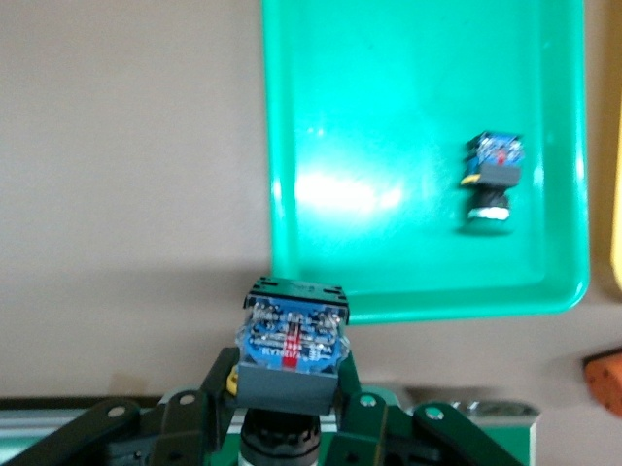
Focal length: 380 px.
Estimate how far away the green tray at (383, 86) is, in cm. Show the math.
Actual size ~ 25.0 cm
Edges: (270, 162), (585, 155)
Size in pixels = sqrt((585 - 270)**2 + (162 - 155)**2) = 315 px
Distance from the camera = focal length * actual size / size in pixels = 380 * 25.0 / 315 = 30.2 cm
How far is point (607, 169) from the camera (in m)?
0.32
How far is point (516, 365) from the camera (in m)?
0.32
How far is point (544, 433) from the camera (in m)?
0.32
